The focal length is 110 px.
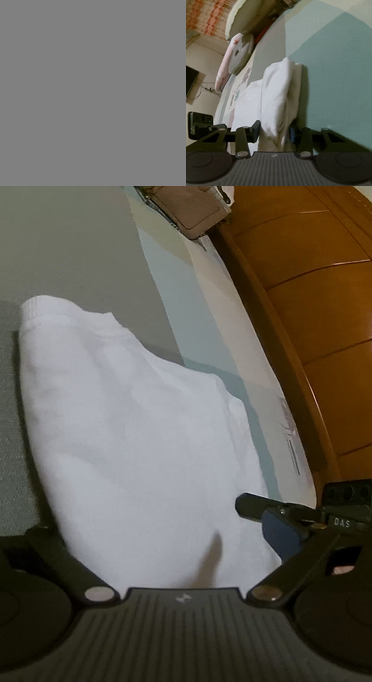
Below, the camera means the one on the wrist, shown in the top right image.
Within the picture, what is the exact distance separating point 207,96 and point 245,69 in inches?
70.08

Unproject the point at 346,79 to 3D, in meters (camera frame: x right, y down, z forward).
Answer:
(0.084, -0.018, 0.113)

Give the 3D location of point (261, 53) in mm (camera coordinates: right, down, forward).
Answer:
(-77, -185, 467)

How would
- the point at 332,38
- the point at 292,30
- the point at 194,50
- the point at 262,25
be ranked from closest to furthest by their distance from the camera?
the point at 332,38 < the point at 292,30 < the point at 262,25 < the point at 194,50

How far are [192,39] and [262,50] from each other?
302.9 cm

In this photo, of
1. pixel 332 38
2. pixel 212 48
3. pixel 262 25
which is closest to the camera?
pixel 332 38

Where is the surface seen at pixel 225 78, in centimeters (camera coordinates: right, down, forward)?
(-68.9, -19.5, 126.7)

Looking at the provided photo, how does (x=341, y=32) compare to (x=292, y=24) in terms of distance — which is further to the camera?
(x=292, y=24)

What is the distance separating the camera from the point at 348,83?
0.109 m

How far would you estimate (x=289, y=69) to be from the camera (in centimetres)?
14.8

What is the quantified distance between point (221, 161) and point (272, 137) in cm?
7.2

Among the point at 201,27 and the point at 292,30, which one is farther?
the point at 201,27

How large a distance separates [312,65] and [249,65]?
1.543 feet

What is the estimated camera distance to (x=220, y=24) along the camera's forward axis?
1981mm

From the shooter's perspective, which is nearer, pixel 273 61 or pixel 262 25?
pixel 273 61

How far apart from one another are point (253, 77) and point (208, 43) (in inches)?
115.82

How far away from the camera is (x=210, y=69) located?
2.104 meters

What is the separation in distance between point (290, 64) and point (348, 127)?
0.370 ft

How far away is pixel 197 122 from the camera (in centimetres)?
22.8

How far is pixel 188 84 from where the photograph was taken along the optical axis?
156.3 centimetres

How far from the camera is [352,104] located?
0.097 meters

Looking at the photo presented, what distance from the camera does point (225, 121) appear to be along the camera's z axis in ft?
1.652

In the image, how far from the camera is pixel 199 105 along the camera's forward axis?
5.435 ft
